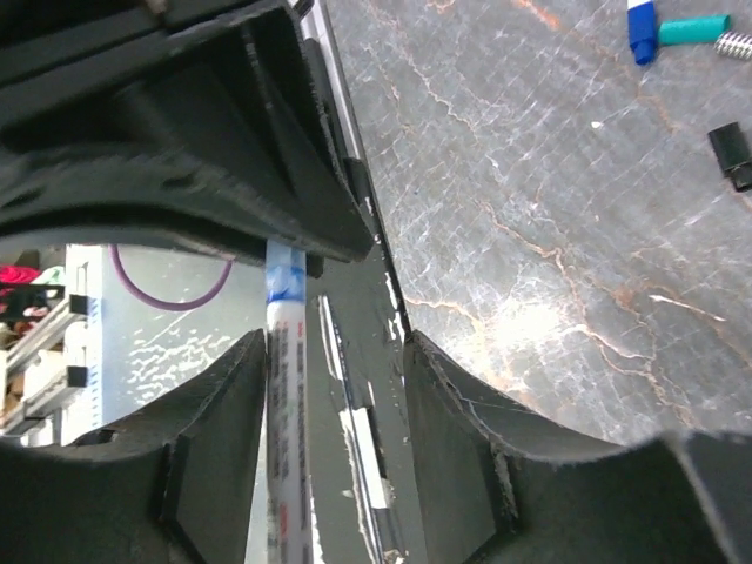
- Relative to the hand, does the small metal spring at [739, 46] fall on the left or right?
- right
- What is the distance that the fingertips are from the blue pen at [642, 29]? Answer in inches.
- 10.7 inches
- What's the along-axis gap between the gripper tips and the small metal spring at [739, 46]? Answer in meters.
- 0.177 meters
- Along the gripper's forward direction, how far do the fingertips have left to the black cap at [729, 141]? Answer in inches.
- 5.1 inches
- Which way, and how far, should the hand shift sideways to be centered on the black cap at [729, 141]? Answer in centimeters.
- 19.3 centimeters right
